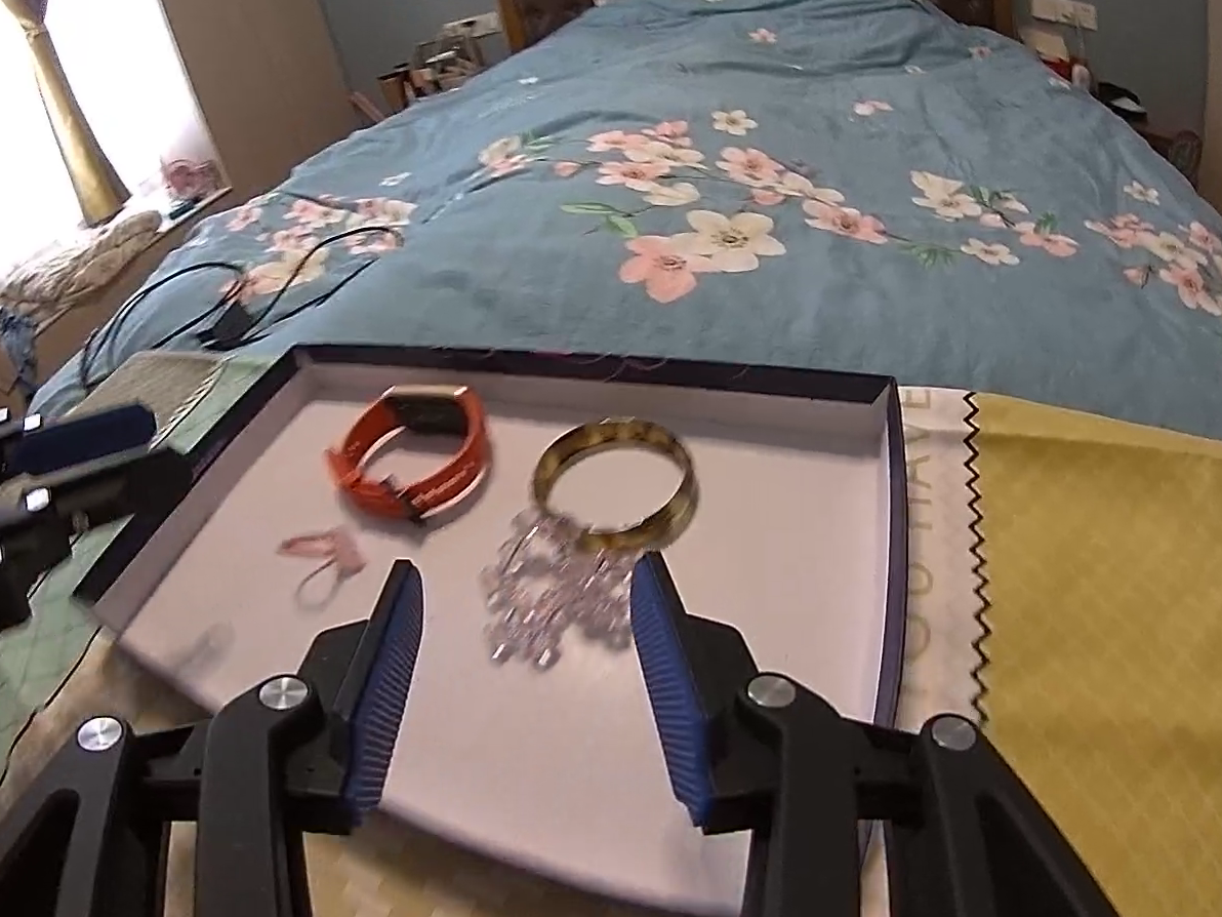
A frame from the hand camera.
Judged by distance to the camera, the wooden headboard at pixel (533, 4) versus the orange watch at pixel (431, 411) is farther.
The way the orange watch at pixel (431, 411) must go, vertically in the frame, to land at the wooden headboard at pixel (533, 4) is up.
